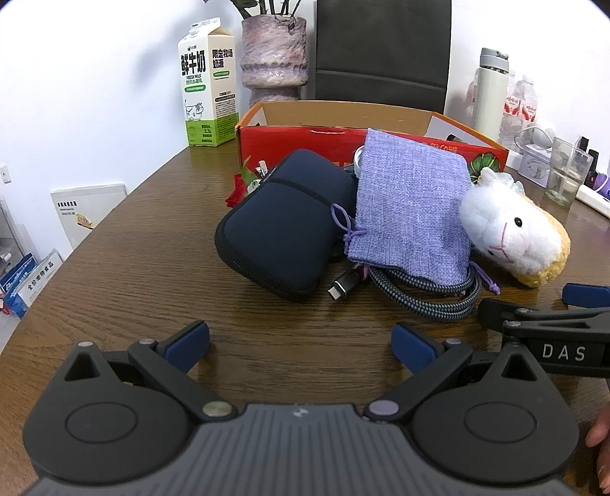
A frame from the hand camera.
- the purple drawstring bag @ (412, 206) camera range: 196 mm
- the black chair @ (381, 53) depth estimate: 401 mm
- range the purple vase @ (275, 57) to the navy zip pouch @ (282, 225): 400 mm
- point-to-point distance point (329, 228)–the purple drawstring bag @ (412, 206): 67 mm
- Euclidean the milk carton @ (208, 84)–the black chair @ (381, 53): 304 mm
- estimated 3D distance, point (202, 198) to point (424, 386): 278 mm
- the navy zip pouch @ (282, 225) observed depth: 171 mm
- the purple vase @ (275, 57) z-depth: 405 mm
